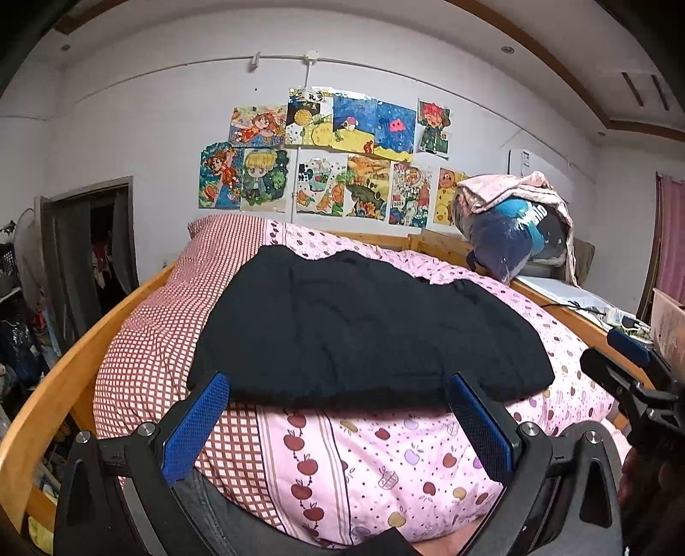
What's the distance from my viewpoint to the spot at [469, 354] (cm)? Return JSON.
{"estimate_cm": 32.4}
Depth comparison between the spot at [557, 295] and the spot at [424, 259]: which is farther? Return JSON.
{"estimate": "spot at [424, 259]"}
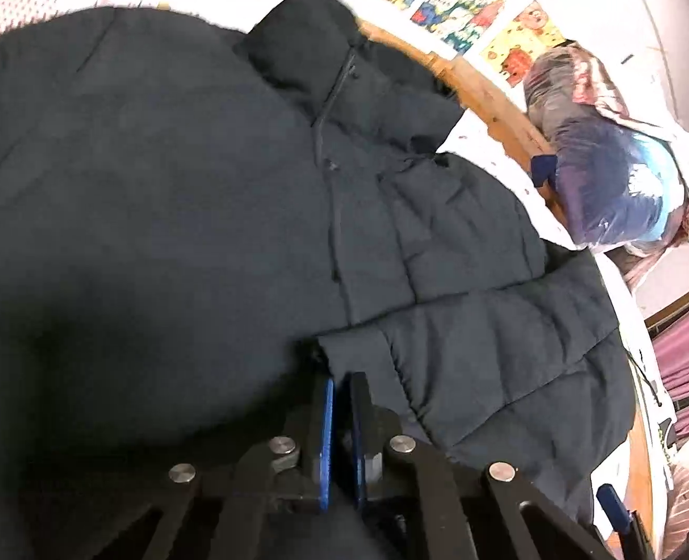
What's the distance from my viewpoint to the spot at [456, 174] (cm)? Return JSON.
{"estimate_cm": 31.1}
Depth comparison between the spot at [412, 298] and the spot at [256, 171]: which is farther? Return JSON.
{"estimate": "spot at [412, 298]"}
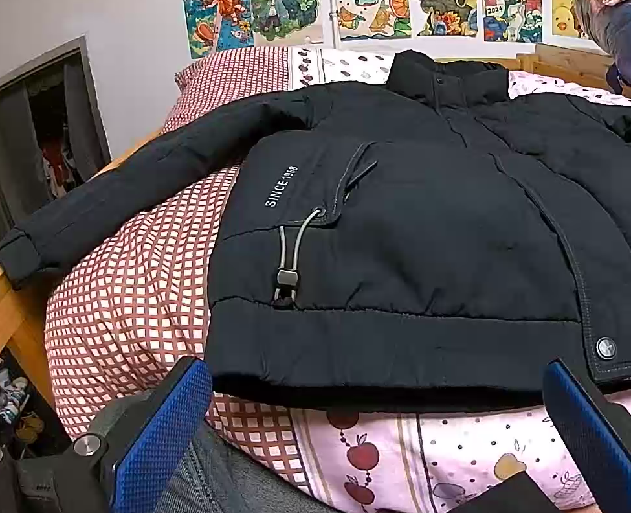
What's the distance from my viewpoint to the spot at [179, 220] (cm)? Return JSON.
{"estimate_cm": 32.6}
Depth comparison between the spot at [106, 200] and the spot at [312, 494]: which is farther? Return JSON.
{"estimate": "spot at [106, 200]"}
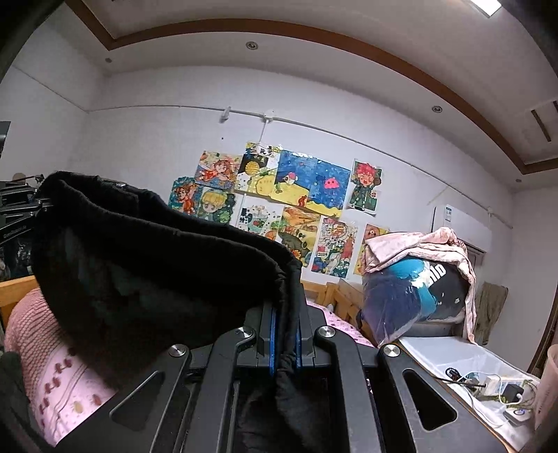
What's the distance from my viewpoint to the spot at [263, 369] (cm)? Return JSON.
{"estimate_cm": 6.5}
